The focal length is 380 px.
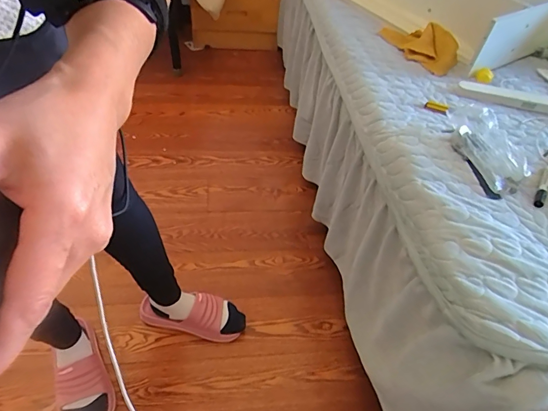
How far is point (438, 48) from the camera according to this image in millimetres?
998

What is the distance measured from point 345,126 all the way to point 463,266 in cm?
46.6

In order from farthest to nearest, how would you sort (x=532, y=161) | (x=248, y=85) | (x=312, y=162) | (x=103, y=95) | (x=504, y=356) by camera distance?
(x=248, y=85) → (x=312, y=162) → (x=532, y=161) → (x=504, y=356) → (x=103, y=95)

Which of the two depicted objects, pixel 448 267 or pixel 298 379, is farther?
pixel 298 379

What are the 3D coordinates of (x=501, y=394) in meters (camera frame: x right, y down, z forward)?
(0.253, 0.210, 0.420)

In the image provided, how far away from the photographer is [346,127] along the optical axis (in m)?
0.881

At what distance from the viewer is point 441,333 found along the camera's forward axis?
1.676 ft

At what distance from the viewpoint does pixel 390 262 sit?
0.673 meters

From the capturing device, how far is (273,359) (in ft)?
2.848

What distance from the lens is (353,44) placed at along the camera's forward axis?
1.012 metres

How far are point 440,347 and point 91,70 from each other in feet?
1.718

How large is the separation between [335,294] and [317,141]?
1.404 feet

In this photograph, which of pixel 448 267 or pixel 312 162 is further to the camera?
pixel 312 162

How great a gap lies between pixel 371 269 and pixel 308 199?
1.535 ft

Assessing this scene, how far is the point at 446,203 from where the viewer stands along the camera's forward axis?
59.1 centimetres

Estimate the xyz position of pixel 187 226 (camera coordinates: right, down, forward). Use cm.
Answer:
(-24.9, 6.0, 108.9)

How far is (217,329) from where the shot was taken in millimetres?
856

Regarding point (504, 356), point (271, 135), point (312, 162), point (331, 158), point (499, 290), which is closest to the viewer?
point (504, 356)

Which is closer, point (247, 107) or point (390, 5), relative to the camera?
point (390, 5)

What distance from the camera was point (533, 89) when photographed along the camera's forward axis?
996 millimetres

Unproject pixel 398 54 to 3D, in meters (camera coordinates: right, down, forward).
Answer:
(0.330, -0.403, 1.005)

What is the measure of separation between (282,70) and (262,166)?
0.607 meters

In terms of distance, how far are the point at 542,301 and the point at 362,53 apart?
719 mm
